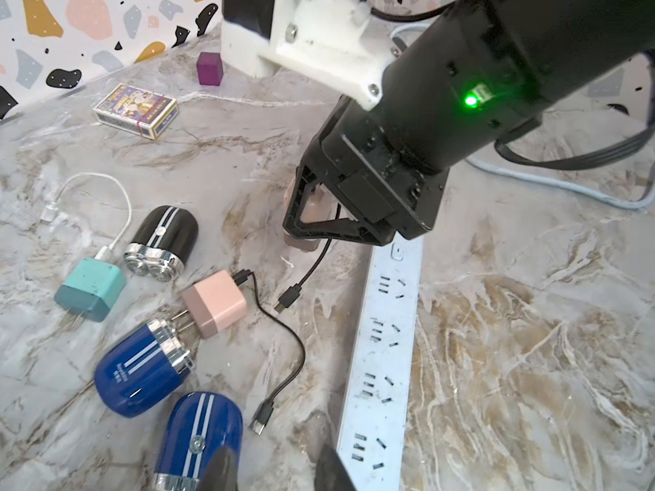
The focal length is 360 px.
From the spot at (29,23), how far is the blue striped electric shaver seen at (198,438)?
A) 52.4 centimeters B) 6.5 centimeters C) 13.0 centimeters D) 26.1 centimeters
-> A
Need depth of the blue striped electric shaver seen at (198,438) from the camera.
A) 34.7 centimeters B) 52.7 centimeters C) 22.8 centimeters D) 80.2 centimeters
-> C
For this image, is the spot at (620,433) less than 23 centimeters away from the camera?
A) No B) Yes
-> A
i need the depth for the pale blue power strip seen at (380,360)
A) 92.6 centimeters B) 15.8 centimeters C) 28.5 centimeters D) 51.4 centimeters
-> C
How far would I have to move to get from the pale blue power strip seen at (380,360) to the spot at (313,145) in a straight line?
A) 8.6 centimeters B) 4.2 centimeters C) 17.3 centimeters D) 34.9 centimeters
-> C
